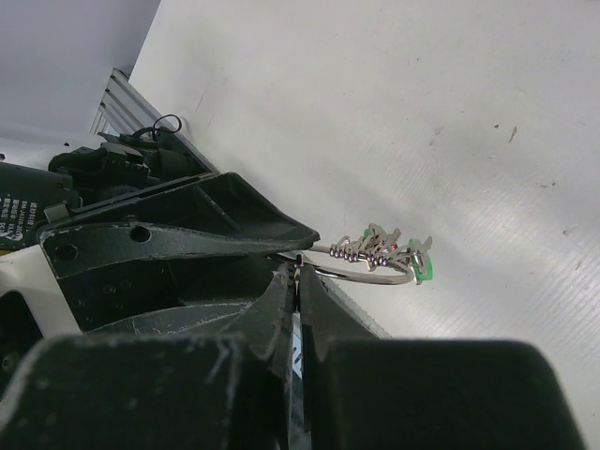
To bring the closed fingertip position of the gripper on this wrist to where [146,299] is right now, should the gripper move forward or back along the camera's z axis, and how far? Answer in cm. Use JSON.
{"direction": "forward", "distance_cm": 3.5}

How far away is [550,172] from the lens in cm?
31.7

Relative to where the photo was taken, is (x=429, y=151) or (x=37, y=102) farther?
(x=37, y=102)

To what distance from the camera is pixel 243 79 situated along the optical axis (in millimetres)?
520

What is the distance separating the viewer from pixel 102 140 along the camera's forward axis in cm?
44.5

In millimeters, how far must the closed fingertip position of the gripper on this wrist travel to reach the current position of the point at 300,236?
20

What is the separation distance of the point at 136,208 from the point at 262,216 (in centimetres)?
6.4

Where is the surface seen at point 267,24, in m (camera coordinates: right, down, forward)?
(-0.047, -0.279, 0.498)

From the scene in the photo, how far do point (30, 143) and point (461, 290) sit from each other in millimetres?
412

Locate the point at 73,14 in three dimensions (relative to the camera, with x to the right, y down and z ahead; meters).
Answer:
(-0.387, -0.362, 0.614)

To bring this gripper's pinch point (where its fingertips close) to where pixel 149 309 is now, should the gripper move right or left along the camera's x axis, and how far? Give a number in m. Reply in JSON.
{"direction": "left", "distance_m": 0.076}

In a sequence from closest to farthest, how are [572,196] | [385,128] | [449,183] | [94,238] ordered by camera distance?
1. [94,238]
2. [572,196]
3. [449,183]
4. [385,128]

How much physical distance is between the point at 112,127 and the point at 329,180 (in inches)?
19.87

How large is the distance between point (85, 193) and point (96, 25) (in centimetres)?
53.4

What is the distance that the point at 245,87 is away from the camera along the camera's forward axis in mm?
518

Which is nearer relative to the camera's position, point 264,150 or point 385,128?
point 385,128

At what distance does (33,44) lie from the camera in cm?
60.1

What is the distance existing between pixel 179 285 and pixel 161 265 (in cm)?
1.4

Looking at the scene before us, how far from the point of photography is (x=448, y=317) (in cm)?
36.1

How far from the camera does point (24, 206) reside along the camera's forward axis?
22.2 cm

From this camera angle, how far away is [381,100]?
405 mm

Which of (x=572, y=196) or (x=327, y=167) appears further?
(x=327, y=167)

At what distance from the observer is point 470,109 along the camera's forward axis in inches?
13.95

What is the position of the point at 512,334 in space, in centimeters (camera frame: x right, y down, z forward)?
(19.3, 9.8, 33.1)

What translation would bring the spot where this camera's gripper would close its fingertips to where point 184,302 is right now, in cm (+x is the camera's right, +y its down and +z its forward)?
(-5.9, 2.1, 3.7)

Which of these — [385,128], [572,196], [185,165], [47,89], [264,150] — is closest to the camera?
[572,196]

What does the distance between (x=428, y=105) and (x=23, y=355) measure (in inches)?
15.11
